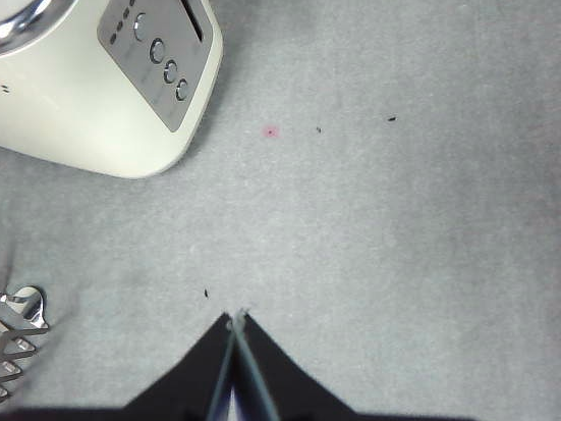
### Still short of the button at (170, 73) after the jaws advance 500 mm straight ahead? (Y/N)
N

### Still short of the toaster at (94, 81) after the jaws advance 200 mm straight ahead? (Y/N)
N

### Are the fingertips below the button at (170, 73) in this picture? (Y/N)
Y

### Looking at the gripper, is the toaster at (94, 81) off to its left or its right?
Left

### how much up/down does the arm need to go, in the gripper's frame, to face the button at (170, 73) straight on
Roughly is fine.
Up: 61 mm

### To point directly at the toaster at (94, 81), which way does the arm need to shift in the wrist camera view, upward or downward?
Up

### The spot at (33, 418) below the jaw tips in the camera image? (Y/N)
Y

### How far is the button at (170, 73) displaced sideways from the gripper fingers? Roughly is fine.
Left: 45 mm

